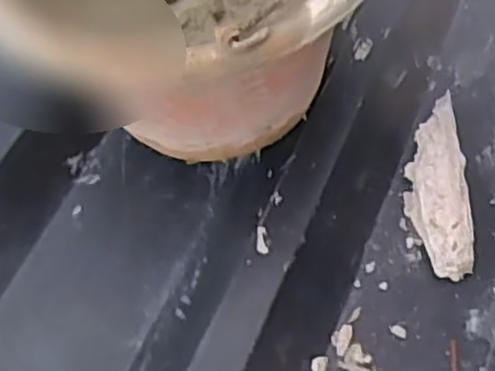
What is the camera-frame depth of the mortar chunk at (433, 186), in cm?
49.5
